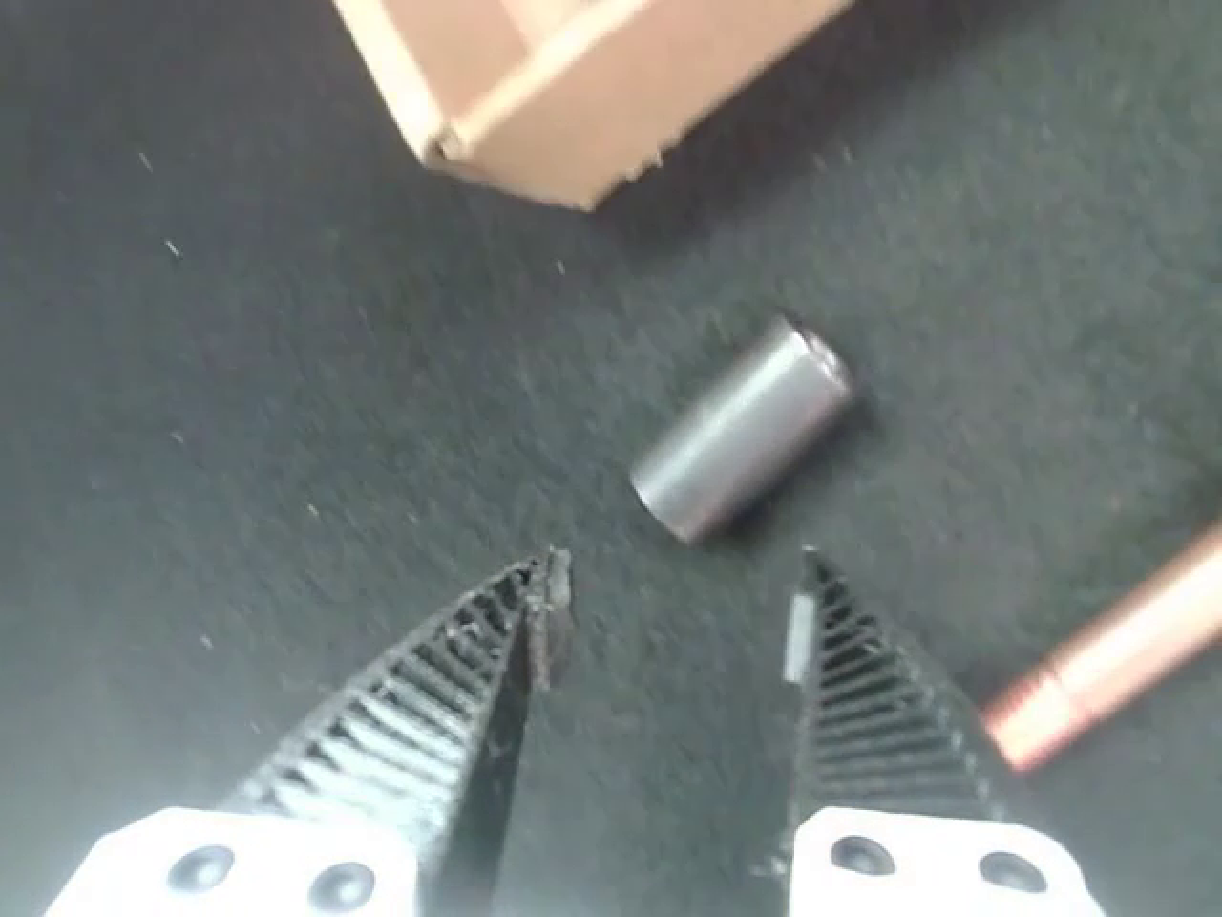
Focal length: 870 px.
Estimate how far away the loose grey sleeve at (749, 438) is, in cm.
15.1
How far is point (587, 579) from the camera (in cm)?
17.9
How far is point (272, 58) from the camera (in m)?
0.197
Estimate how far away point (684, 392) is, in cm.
16.2
